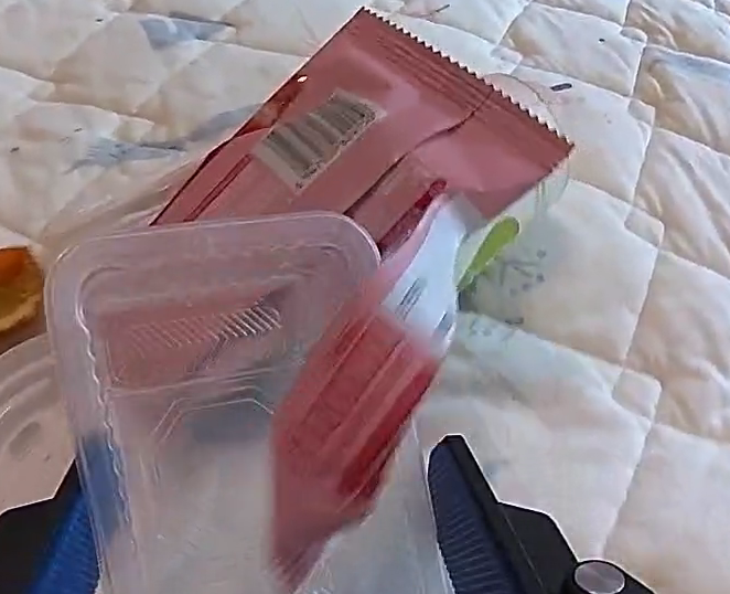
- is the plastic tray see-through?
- yes, it's clear
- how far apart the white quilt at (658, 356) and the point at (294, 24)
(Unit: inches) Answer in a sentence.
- The direct distance between the white quilt at (658, 356) and the point at (294, 24) works out to 10 inches.
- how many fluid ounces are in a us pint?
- there are 16 us fluid ounces in a us pint.
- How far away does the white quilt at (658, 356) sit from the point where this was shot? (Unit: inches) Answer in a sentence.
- In camera coordinates, the white quilt at (658, 356) has a depth of 9 inches.
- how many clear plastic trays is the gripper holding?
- just one
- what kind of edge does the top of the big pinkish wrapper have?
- a zigzag, serrated edge
